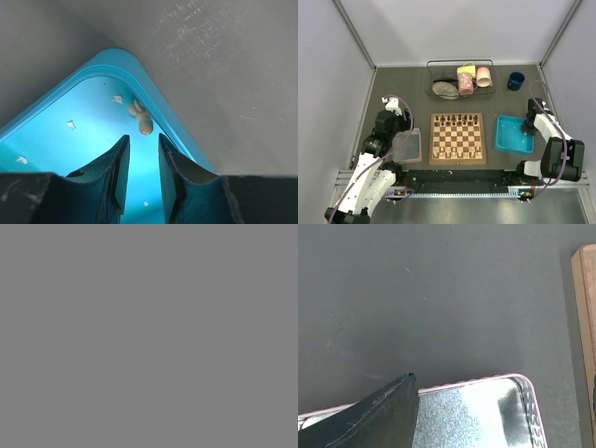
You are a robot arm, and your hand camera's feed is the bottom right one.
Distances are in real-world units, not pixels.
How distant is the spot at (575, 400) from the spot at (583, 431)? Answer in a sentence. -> Between the spot at (583, 431) and the spot at (575, 400), the distance is 2.6 cm.
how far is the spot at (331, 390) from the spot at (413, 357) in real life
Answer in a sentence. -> The estimated distance from the spot at (331, 390) to the spot at (413, 357) is 6.6 cm.
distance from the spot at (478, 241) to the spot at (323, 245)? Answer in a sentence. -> The Euclidean distance from the spot at (478, 241) to the spot at (323, 245) measures 12.7 cm.
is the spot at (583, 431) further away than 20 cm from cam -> Yes.
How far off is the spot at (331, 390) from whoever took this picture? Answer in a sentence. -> The spot at (331, 390) is at a depth of 31.3 cm.
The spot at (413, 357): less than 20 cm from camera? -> No.
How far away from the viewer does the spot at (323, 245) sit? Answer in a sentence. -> Measured from the camera, the spot at (323, 245) is 33.3 cm away.
